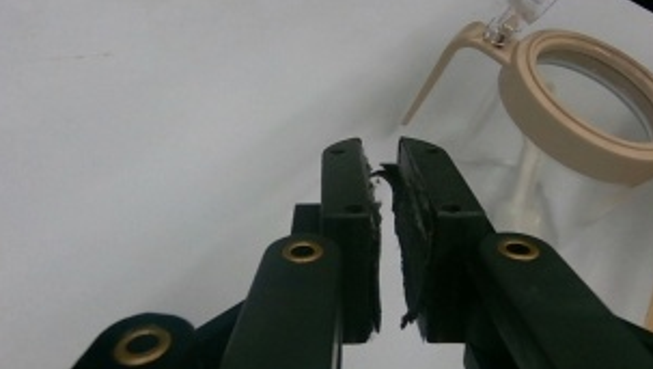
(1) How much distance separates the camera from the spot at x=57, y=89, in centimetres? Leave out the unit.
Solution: 24.6
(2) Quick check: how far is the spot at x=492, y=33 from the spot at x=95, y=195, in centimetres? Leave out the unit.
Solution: 19.1
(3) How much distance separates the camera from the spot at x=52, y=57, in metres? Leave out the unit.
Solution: 0.259
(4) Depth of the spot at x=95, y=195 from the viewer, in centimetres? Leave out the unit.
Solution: 21.5
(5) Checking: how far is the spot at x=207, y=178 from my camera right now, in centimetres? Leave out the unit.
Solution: 23.4
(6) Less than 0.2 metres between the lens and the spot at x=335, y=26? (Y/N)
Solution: N.
